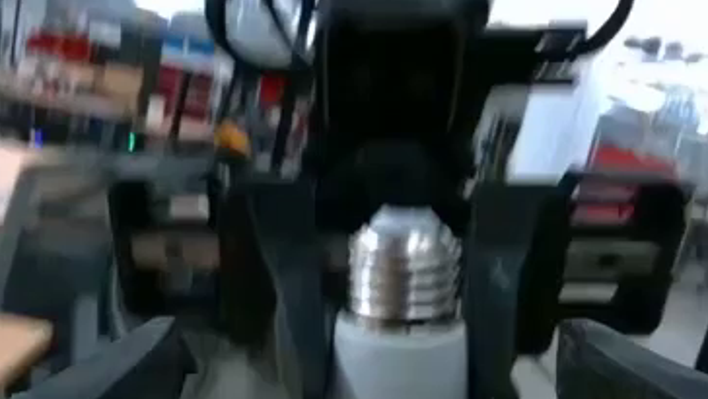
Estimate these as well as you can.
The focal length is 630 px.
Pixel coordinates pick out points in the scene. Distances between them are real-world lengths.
> Let me check the distance from the spot at pixel (61, 253) to the spot at pixel (201, 197). Reply in plain English.
About 142.2 centimetres, straight-line.
> Is the spot at pixel (417, 152) nearer than 30 centimetres to the camera or not?
Yes.
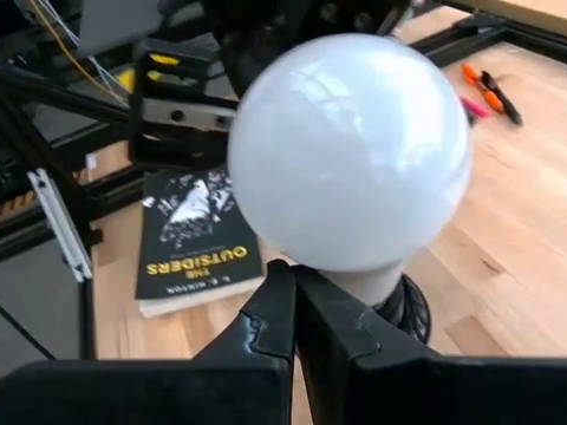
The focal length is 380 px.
> Let me check the distance from the lightbulb seen at (349, 154) to the spot at pixel (419, 203). Reply in plain English.
About 2.0 centimetres, straight-line.
> Is the lightbulb seen at (349, 154) nearer than 4 centimetres to the camera or not?
No.
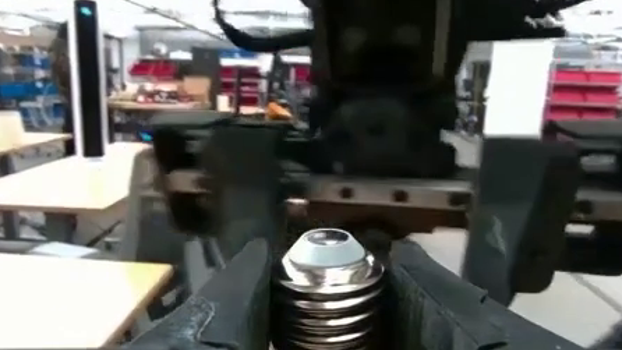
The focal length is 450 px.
> Let me check the distance from the spot at pixel (34, 88) to the lightbulb seen at (328, 306). Reply in plain English.
About 466.5 centimetres, straight-line.
> Is the spot at pixel (52, 166) nearer than 500 centimetres to the camera or not?
Yes.
